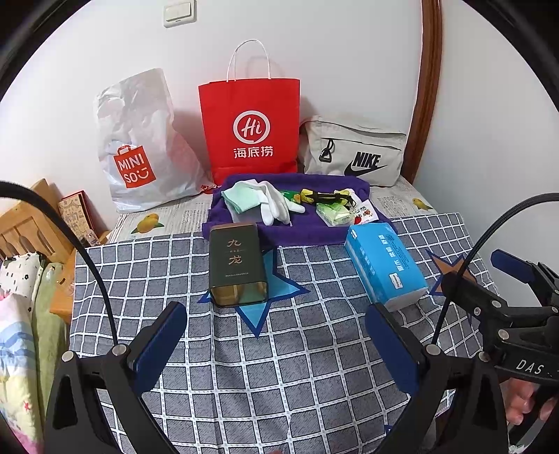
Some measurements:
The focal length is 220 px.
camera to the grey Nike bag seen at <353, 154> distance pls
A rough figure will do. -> 51cm
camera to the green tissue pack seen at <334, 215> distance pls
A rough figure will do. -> 42cm
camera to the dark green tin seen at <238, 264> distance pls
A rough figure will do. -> 29cm
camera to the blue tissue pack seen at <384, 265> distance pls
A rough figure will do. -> 30cm
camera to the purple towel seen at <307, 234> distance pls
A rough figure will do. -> 38cm
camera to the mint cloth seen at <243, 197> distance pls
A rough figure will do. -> 43cm
